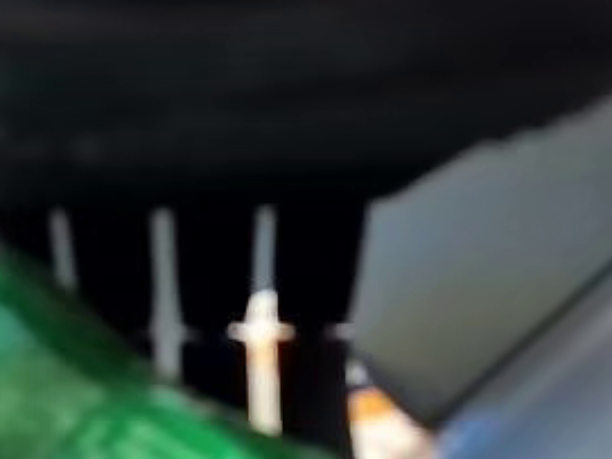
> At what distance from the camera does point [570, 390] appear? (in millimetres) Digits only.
68
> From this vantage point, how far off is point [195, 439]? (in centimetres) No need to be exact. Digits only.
7
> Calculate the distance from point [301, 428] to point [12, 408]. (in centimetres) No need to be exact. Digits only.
5
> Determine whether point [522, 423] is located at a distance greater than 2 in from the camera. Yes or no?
Yes.
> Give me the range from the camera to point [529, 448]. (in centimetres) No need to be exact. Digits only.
8
